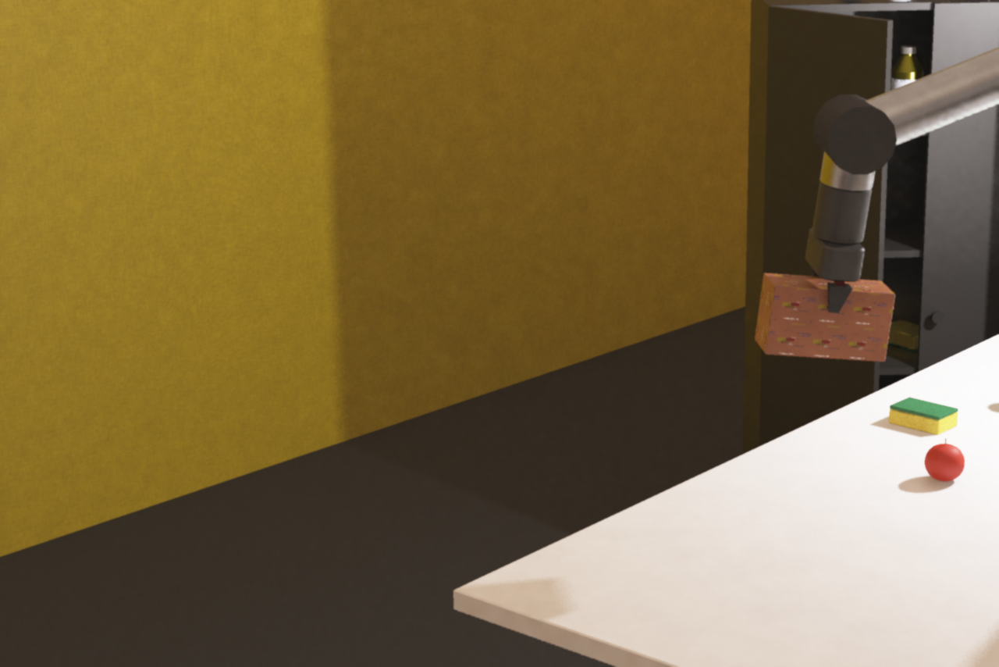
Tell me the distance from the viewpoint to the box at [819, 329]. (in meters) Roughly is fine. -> 2.7
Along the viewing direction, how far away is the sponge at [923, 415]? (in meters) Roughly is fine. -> 3.1
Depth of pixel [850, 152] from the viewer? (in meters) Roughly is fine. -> 2.6
